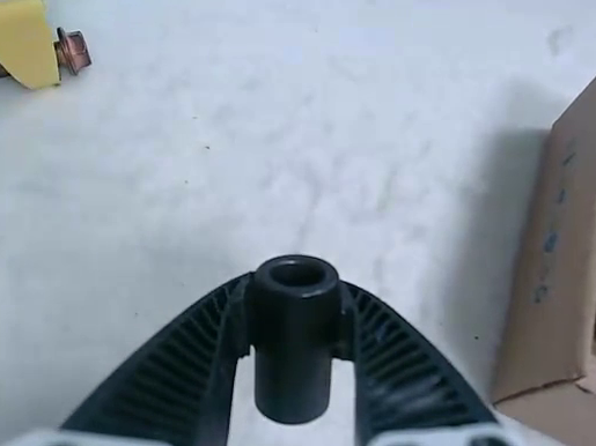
Question: Which one is deeper in the image, the sleeve at pixel column 293, row 340 or the spot at pixel column 576, row 335? Answer in a sentence.
Answer: I'd go with the spot at pixel column 576, row 335.

Question: How far away does the spot at pixel column 238, row 432 sit from the point where this was shot in centimeters? Answer in a sentence.
Answer: It's about 17.7 cm away.

Question: What's the depth to the spot at pixel column 19, row 421 in centimeters? Answer in a sentence.
Answer: That's 16.8 cm.

Question: Out of the spot at pixel column 267, row 131 and the spot at pixel column 210, row 244, which is closer in? Tell me briefly.
Answer: The spot at pixel column 210, row 244, I think.

Question: Quick check: how far is the sleeve at pixel column 293, row 340 from the spot at pixel column 210, row 244 in centimeters? Answer in a sentence.
Answer: The distance is about 9.6 cm.

Question: Tell me whether the spot at pixel column 372, row 199 is closer to the camera than the spot at pixel column 346, row 46.
Answer: yes

